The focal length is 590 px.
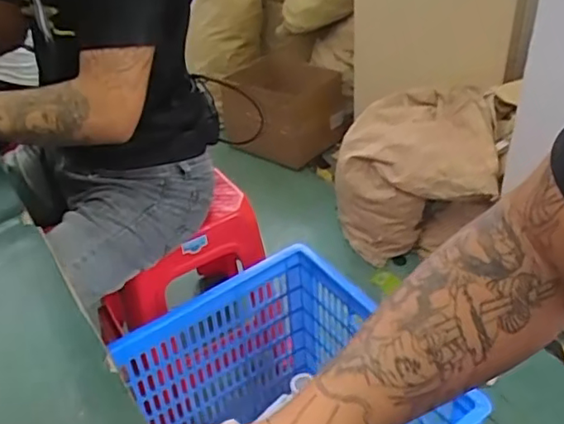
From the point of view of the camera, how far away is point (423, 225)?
1668 millimetres

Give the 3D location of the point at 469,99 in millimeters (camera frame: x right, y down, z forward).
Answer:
(529, -316, 1663)

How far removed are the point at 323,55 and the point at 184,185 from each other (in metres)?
1.39

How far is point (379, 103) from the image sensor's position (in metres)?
1.78

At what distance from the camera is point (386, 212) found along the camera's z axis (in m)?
1.62

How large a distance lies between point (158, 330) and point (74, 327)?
1.468 ft

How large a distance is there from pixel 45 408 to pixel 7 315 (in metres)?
0.13

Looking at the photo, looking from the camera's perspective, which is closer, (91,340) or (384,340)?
(384,340)

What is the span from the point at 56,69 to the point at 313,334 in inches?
27.88

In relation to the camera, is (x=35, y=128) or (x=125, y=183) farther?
(x=125, y=183)

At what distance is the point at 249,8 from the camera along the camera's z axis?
231.6 cm

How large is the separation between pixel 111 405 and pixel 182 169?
585 millimetres

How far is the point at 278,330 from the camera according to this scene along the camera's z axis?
4.044ft

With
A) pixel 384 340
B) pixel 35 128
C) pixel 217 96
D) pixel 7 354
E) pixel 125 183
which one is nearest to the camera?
pixel 384 340

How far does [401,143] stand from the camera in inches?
63.01

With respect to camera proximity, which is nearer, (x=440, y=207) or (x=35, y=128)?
(x=35, y=128)

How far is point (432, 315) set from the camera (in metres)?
0.39

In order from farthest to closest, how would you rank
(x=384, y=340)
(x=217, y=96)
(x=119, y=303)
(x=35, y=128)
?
1. (x=217, y=96)
2. (x=119, y=303)
3. (x=35, y=128)
4. (x=384, y=340)

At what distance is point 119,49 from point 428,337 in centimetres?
54.7

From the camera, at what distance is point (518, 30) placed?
164.6cm

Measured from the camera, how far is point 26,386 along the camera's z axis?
50.7 cm

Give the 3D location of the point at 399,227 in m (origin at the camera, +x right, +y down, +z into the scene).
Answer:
(0.324, 0.042, 1.632)

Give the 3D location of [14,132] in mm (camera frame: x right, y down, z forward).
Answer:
(-358, -107, 789)
